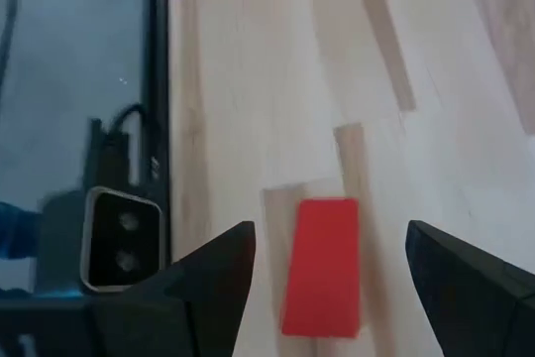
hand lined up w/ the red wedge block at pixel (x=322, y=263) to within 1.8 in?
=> yes
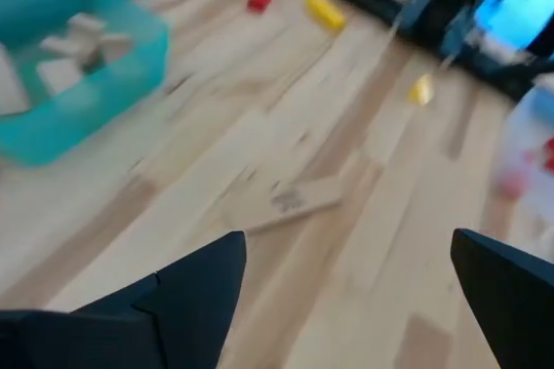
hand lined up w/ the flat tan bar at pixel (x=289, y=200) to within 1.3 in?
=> no
